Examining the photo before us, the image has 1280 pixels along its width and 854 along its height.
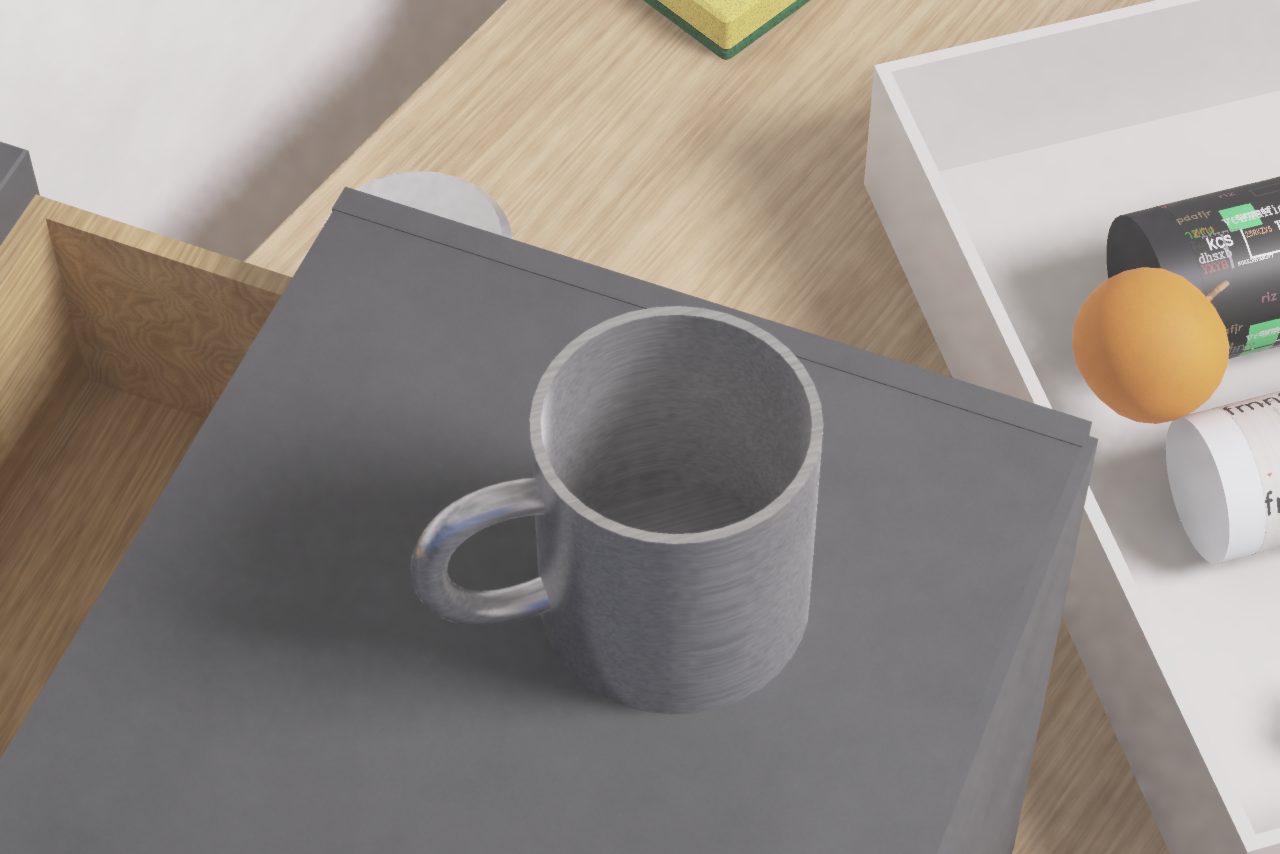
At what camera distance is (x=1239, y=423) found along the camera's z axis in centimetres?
114.6

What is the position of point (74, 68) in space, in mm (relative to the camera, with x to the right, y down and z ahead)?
(-240, -152, 1269)

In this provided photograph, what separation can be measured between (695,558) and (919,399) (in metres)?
0.152

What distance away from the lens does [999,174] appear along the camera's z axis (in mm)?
1295

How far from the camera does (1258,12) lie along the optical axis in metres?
1.275

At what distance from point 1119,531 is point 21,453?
43.3 cm

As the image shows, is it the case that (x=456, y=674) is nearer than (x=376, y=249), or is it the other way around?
(x=456, y=674)

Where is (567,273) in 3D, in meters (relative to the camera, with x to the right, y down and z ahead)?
(-0.023, -0.048, 0.935)

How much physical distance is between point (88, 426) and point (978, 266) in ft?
1.160

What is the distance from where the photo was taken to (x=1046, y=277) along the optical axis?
1262mm

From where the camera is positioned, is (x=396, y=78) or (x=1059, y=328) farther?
(x=396, y=78)

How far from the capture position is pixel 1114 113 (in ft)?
4.268

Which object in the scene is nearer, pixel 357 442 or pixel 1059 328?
pixel 357 442

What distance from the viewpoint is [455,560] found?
2.862 ft

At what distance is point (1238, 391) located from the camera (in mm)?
1227

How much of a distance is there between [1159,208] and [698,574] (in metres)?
0.481

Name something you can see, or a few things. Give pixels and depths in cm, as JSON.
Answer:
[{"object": "mug", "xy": [657, 464], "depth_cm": 87.3}]

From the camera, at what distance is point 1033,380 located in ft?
3.741
